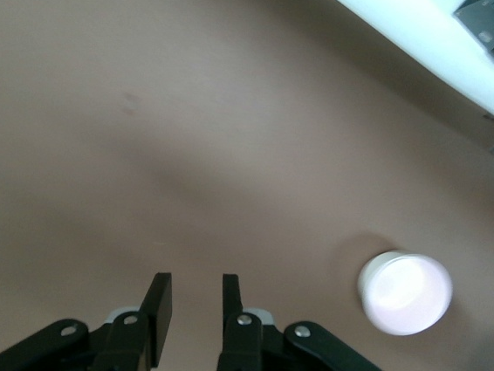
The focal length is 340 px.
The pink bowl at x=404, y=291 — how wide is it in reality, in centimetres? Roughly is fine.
14 centimeters.
